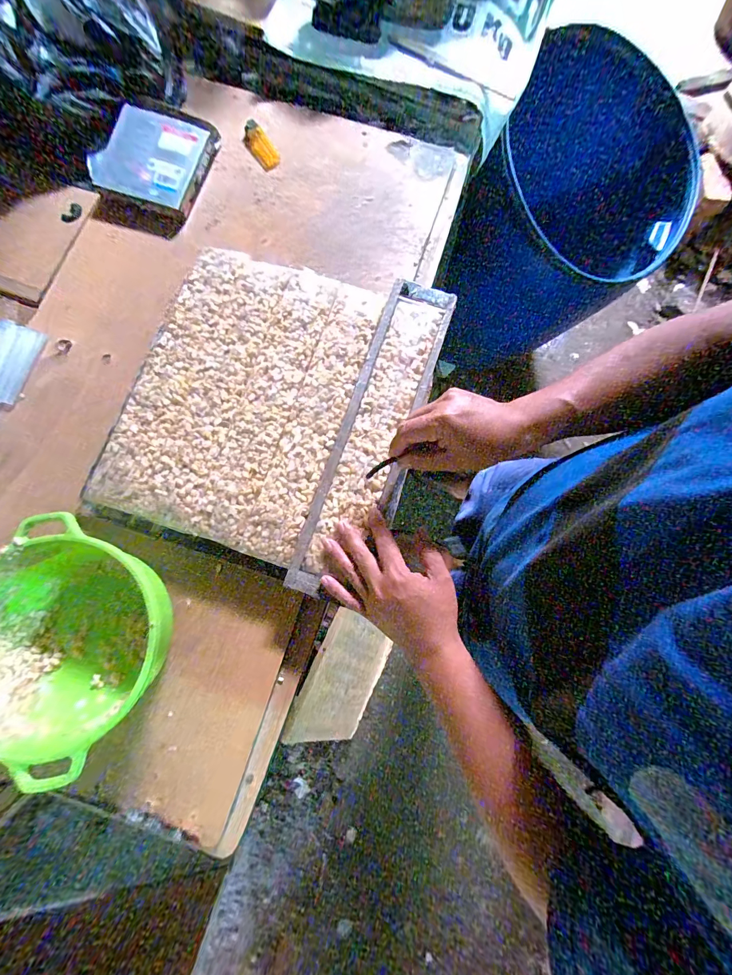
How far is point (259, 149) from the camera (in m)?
0.576
